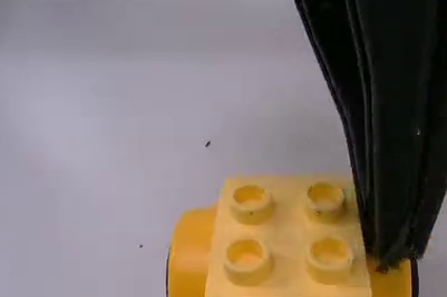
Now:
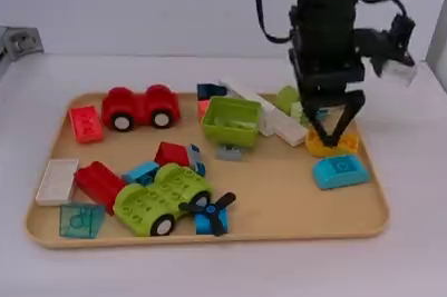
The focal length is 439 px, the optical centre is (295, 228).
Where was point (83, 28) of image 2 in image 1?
out of view
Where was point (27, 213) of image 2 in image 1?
out of view
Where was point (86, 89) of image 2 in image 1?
out of view
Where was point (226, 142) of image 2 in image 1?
out of view
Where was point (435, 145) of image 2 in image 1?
out of view
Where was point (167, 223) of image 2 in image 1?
out of view
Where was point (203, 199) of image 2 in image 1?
out of view
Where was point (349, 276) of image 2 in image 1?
out of view
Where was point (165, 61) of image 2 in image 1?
out of view
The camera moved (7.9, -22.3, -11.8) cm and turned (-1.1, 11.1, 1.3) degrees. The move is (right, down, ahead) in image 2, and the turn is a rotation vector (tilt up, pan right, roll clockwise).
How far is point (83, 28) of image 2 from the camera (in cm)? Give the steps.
Match in image 1: out of view, so can't triangulate
Estimated depth ≈ 64.9 cm
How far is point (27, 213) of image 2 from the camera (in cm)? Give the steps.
Match in image 1: out of view, so can't triangulate
Estimated depth ≈ 43.7 cm
